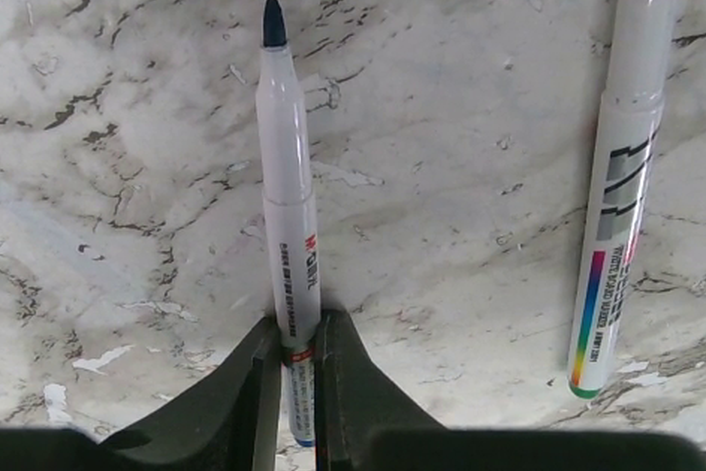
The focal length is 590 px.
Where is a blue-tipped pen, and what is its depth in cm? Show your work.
Location: (287, 186)
Edge pixels: (264, 225), (316, 220)
Size in pixels = √((316 - 264)² + (225 - 220)²) = 52 px
Physical size ≈ 1.0 cm
Distance = focal length · physical size / size in pixels = 590 · 1.0 / 52 = 11.3 cm
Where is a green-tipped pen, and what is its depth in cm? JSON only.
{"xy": [624, 168], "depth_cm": 10.4}
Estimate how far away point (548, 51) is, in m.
0.097
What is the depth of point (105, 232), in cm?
12.1
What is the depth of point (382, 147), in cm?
11.0
